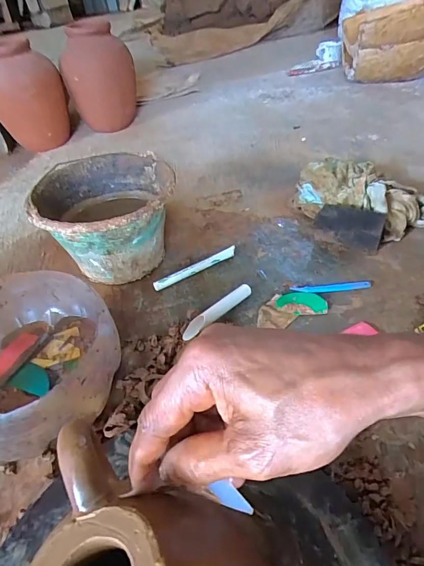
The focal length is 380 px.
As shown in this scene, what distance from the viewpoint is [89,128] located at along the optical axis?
128.1cm

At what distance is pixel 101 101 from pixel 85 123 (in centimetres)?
9.1

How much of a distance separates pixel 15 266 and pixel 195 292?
15.98 inches

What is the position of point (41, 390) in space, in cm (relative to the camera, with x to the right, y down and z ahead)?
(-23.6, 14.8, 53.0)

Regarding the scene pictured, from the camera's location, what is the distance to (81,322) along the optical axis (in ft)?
2.03

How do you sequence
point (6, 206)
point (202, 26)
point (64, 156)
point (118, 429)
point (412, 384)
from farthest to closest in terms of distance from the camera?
point (202, 26) → point (64, 156) → point (6, 206) → point (118, 429) → point (412, 384)

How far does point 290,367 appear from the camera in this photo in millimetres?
183

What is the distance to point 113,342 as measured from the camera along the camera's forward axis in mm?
498

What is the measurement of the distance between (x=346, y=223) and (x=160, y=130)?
737 mm

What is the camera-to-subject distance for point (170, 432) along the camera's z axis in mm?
203

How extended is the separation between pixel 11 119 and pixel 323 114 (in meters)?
0.96

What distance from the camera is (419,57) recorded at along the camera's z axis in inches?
46.25

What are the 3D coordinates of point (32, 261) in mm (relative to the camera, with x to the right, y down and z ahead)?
(-384, -45, 820)

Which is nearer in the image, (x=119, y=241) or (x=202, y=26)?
(x=119, y=241)

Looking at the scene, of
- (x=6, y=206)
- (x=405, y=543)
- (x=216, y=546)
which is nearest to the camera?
(x=216, y=546)

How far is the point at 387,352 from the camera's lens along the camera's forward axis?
194mm

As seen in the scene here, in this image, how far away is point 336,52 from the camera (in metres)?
1.49

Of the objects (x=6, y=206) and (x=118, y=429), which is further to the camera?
(x=6, y=206)

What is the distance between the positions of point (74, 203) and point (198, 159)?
42.7 centimetres

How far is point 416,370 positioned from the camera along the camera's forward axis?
0.605 ft

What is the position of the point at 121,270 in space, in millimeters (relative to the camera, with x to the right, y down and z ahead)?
(-162, -22, 689)

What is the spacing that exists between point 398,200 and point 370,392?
25.06 inches

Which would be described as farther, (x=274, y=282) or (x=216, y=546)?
(x=274, y=282)
